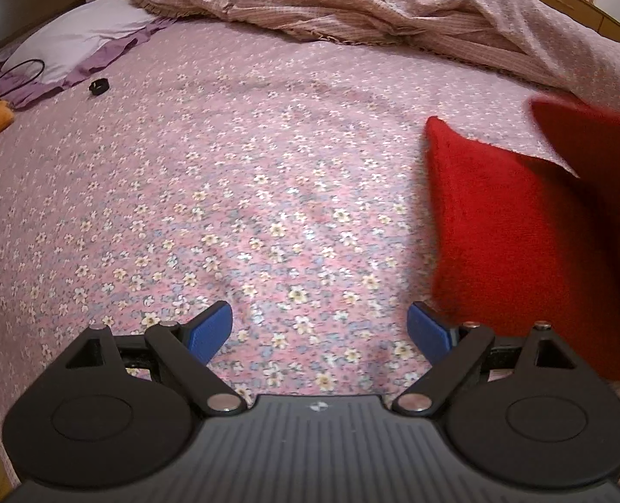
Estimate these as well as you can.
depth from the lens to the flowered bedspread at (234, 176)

24.9 centimetres

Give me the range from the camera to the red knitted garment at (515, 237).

18.1 centimetres

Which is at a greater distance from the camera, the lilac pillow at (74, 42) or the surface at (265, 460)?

The lilac pillow at (74, 42)

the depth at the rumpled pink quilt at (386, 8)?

38.3 centimetres

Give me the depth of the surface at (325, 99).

32.8 centimetres

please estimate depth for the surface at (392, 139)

28.9 centimetres

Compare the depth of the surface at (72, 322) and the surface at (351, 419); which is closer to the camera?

The surface at (351, 419)

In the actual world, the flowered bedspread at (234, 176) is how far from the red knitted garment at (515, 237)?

21.3 centimetres

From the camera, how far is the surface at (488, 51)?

40.2 centimetres

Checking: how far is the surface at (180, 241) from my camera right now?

21.1 centimetres

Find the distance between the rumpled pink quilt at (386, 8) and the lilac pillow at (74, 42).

56.8 centimetres

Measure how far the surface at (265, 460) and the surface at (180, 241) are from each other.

18.8 centimetres

